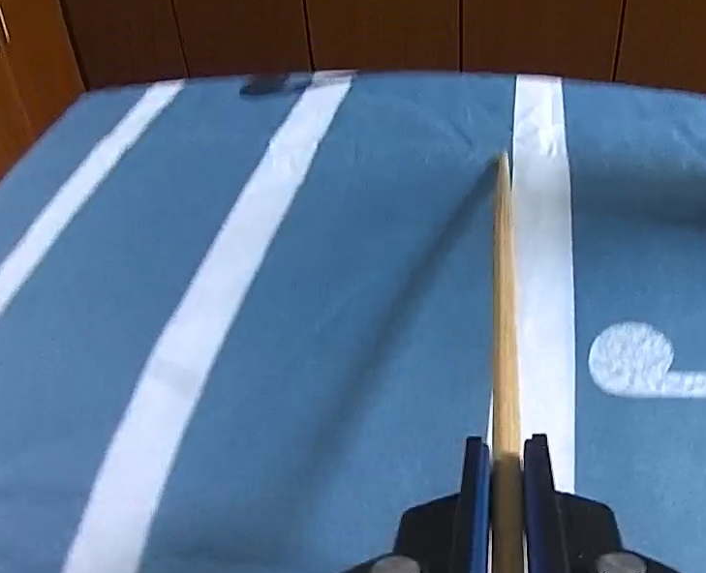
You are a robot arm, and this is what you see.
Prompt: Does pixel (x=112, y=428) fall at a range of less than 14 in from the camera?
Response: Yes

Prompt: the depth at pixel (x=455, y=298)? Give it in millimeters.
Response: Around 228 mm

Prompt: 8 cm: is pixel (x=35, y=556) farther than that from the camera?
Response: Yes

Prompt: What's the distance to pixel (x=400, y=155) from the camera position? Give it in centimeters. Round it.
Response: Around 30 cm

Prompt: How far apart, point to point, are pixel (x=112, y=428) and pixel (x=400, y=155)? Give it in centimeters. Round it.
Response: Around 19 cm

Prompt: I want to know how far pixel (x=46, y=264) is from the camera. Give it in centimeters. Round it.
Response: Around 29 cm

